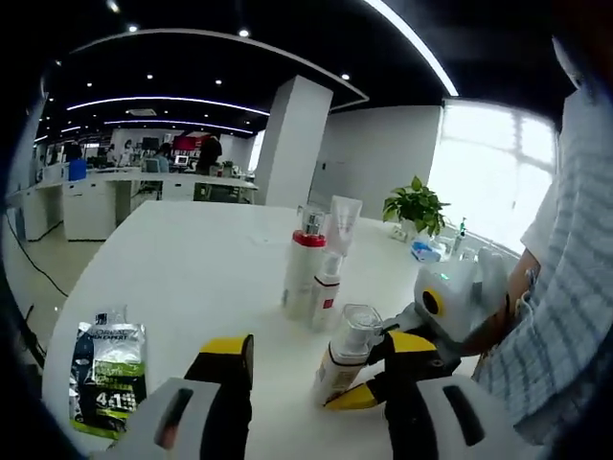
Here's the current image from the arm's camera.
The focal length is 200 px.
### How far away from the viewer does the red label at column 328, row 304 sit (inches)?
10.2 inches

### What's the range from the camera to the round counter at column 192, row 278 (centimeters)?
31.0 centimeters

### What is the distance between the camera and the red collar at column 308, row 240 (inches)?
10.3 inches

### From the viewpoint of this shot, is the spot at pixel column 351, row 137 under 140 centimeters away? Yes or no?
no

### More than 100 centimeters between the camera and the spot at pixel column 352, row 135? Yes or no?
yes

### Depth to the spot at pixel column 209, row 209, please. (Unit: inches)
31.0 inches

